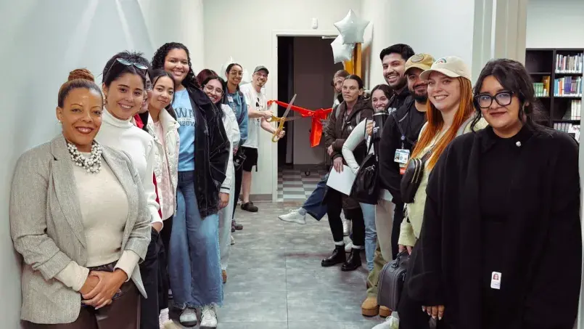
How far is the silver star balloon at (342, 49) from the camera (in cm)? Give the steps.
Edges: (340, 34), (340, 62)
Physical span: about 33.1 cm
Span in pixels = 62 - 34 = 28 px
Focal length: about 570 px
Distance = focal length * physical span / span in pixels = 570 * 33.1 / 28 = 673.8 cm
